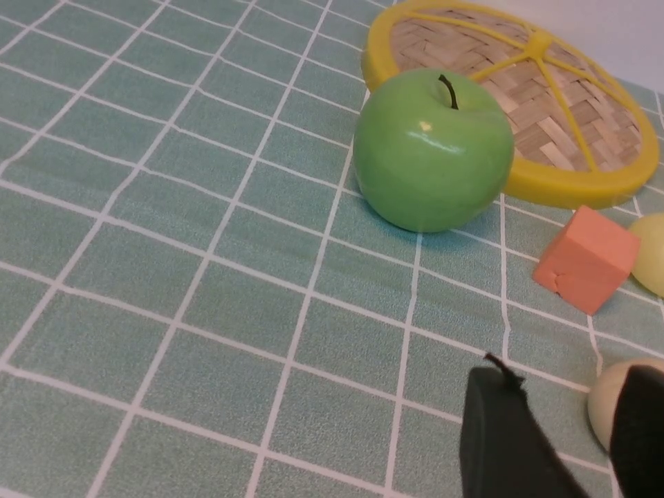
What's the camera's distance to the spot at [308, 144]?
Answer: 356 millimetres
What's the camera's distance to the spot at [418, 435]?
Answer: 247 millimetres
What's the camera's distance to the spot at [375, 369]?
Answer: 262 millimetres
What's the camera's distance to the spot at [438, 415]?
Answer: 256 millimetres
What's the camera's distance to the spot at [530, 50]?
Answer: 440 millimetres
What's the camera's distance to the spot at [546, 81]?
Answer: 425 millimetres
